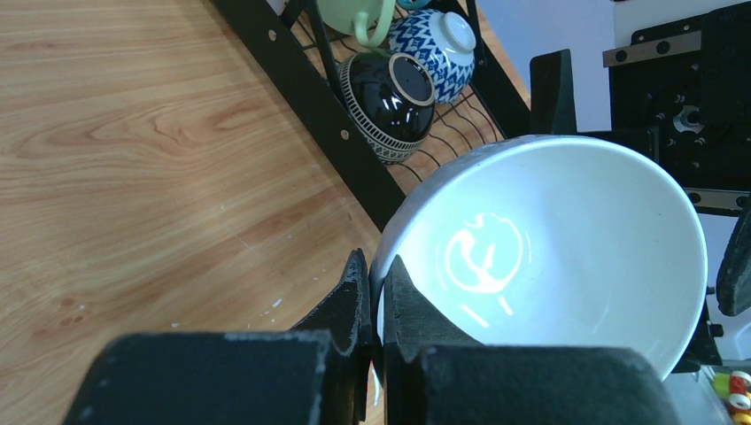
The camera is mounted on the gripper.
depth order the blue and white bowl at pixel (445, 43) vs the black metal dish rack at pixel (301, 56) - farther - The blue and white bowl
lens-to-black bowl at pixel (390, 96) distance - 13 inches
